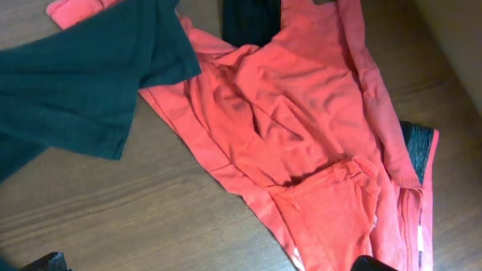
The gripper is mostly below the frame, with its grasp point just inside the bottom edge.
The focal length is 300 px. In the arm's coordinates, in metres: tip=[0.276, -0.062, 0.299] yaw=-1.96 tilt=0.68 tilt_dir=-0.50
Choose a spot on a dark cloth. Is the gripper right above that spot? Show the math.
Dark cloth: pixel (30, 98)
Where the gripper would land: (188, 243)
Error right in the picture ≈ -0.214 m
Error up in the picture ≈ 0.186 m
Picture right, in the arm's axes = (cos(yaw), sin(yaw)) = (cos(-1.96), sin(-1.96)) = (-0.379, -0.925)
Picture up, in the arm's axes = (-sin(yaw), cos(yaw)) = (0.925, -0.379)
Move = error right × picture right + error up × picture up = -0.214 × (-0.379, -0.925) + 0.186 × (0.925, -0.379) = (0.253, 0.127) m
Target = tip + move = (0.276, -0.062) + (0.253, 0.127) = (0.529, 0.065) m
Length of the move = √(0.253² + 0.127²) = 0.283 m
Lined up (within 0.02 m)? 0.283 ≥ 0.02, so no
